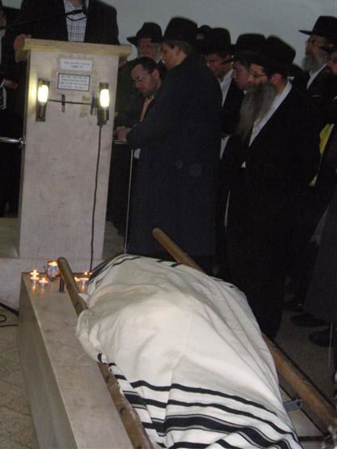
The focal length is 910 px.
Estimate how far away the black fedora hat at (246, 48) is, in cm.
510.0
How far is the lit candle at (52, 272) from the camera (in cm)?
492.4
